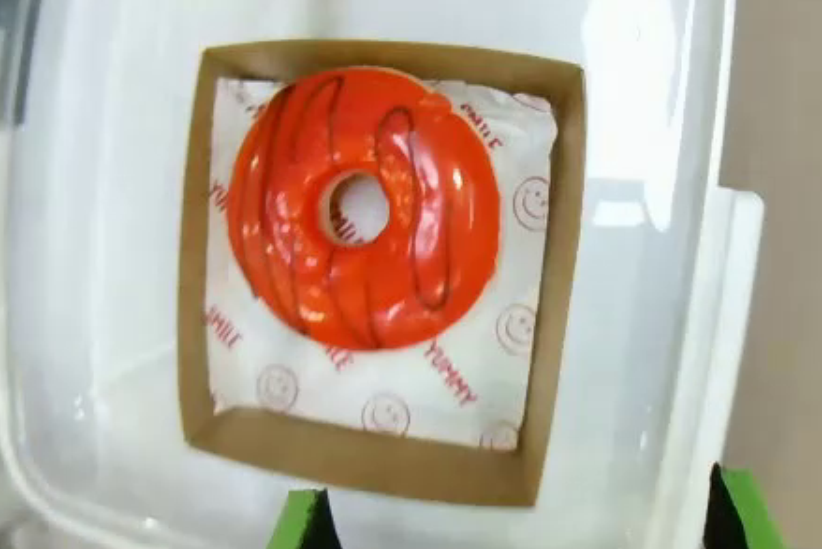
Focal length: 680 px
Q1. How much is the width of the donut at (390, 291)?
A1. 8.9 centimeters.

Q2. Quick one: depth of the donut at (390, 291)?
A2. 20.8 centimeters.

